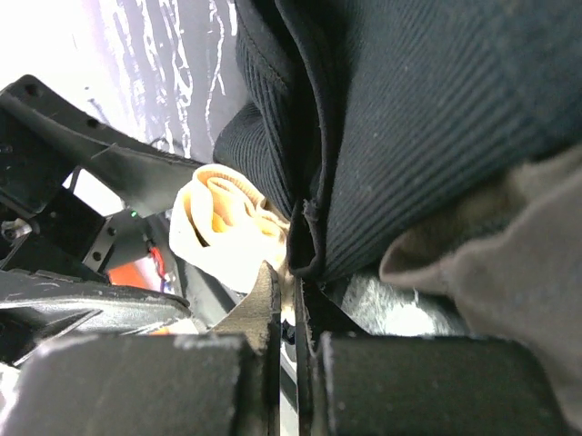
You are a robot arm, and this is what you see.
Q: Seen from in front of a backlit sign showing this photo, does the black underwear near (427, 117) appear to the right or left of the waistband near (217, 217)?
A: Right.
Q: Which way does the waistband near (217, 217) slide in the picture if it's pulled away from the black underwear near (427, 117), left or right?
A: Left.
